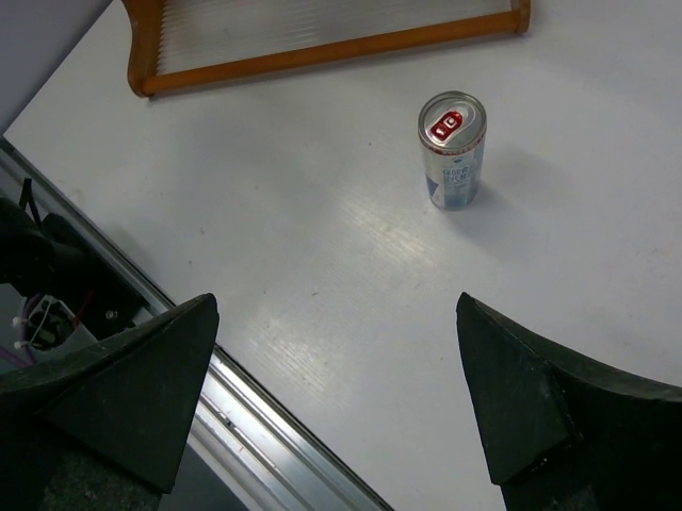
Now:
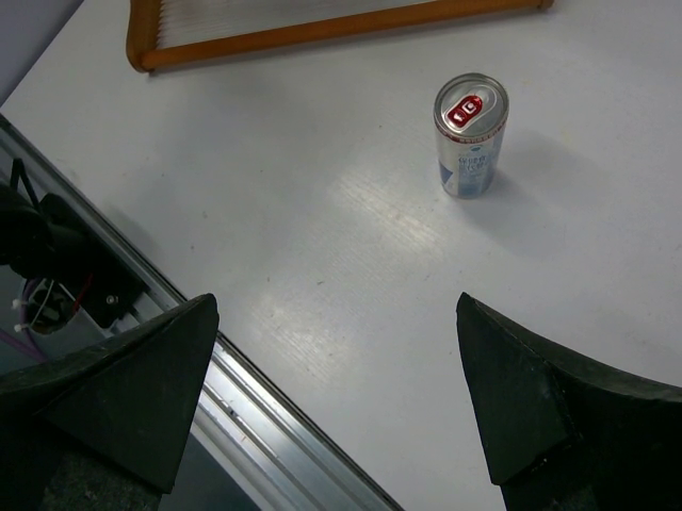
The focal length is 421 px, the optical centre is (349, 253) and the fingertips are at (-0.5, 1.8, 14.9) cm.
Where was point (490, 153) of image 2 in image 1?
[472, 165]
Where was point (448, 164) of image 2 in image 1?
[433, 177]
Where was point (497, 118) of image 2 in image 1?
[476, 132]
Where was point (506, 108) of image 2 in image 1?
[484, 122]
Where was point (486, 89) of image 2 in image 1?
[465, 106]
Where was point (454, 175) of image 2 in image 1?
[440, 187]
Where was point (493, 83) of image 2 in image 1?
[472, 100]
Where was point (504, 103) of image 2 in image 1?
[482, 118]
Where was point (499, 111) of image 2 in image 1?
[478, 125]
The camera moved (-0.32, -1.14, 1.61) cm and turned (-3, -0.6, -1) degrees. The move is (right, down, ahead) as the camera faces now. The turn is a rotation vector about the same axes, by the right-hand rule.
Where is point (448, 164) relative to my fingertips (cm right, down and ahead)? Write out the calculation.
Same point in image 1: (433, 177)
Lens distortion: small
Without the rotation = (433, 177) rotated by (3, 0.6, 1) degrees = (440, 155)
Shift in y = 155 - 164 = -9 px, too small to triangulate
Depth: about 34.7 cm
Right of the camera = (x - centre x) * depth / focal length = (448 - 349) * 34.7 / 421 = 8.2 cm
Down from the camera = (y - centre y) * depth / focal length = (164 - 253) * 34.7 / 421 = -7.3 cm
From the fingertips = (right, down, depth) - fingertips = (8.2, -7.3, 34.7) - (-0.5, 1.8, 14.9) = (8.7, -9.1, 19.8) cm
Between the fingers? no
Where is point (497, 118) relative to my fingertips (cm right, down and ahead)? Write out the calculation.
Same point in image 1: (476, 132)
Lens distortion: small
Without the rotation = (476, 132) rotated by (3, 0.6, 1) degrees = (485, 110)
Shift in x = 485 - 497 = -12 px
Pixels from centre = 485 - 349 = 136 px
Depth = (focal length * move right - pixels from centre * move ahead) / shift = (421 * (-0.32) - 136 * 1.61) / (-12) = (-134.72 - 218.96) / (-12) = -353.68 / (-12) = 29.5 cm
Right of the camera = (x - centre x) * depth / focal length = (497 - 349) * 29.5 / 421 = 10.4 cm
Down from the camera = (y - centre y) * depth / focal length = (118 - 253) * 29.5 / 421 = -9.5 cm
From the fingertips = (right, down, depth) - fingertips = (10.4, -9.5, 29.5) - (-0.5, 1.8, 14.9) = (10.9, -11.3, 14.6) cm
Between the fingers? no
